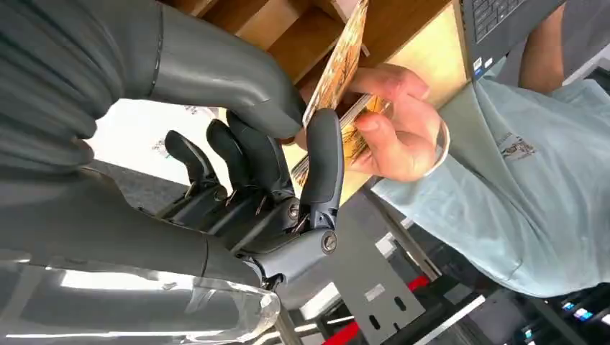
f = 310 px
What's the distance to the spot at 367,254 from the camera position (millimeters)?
roughly 1089 mm
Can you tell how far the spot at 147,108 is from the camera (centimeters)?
roughly 28.7 cm
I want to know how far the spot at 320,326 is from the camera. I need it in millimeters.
roughly 3578 mm
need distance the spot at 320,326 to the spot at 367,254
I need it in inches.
roughly 113.9 in
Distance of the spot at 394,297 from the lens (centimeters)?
roughly 98.0 cm
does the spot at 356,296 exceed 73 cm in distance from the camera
yes
